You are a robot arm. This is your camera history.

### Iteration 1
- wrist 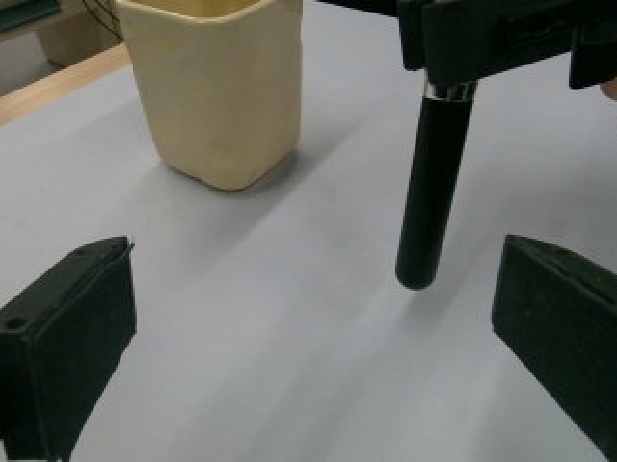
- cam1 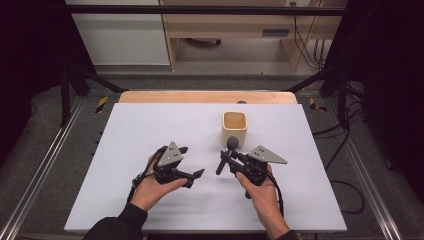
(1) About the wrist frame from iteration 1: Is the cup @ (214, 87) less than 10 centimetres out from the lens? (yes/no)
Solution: No

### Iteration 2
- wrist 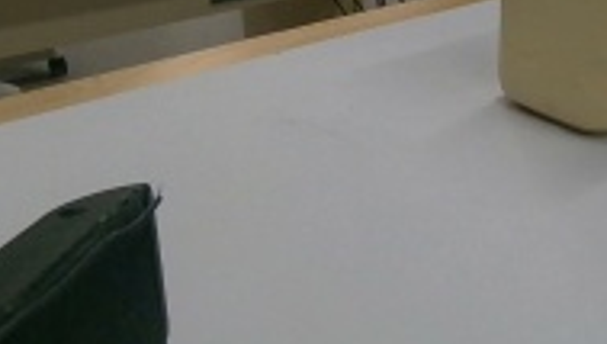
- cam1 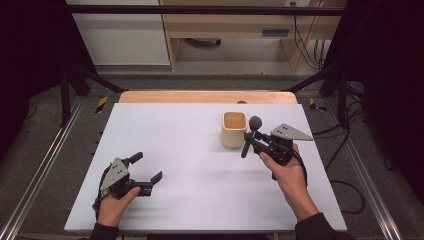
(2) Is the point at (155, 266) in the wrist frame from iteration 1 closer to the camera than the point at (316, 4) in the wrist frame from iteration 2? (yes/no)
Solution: Yes
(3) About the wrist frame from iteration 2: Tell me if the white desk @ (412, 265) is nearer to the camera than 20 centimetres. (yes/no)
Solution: No
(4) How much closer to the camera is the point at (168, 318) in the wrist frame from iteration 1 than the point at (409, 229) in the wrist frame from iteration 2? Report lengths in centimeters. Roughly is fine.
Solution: 8 centimetres
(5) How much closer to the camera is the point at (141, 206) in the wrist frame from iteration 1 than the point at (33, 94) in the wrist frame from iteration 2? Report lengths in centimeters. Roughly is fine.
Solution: 22 centimetres
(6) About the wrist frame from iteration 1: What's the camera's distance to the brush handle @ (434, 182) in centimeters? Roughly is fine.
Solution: 15 centimetres
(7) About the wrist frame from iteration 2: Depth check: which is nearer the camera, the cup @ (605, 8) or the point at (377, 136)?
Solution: The cup @ (605, 8)
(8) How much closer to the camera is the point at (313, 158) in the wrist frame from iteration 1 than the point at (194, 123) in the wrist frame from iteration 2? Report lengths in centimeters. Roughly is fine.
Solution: 9 centimetres
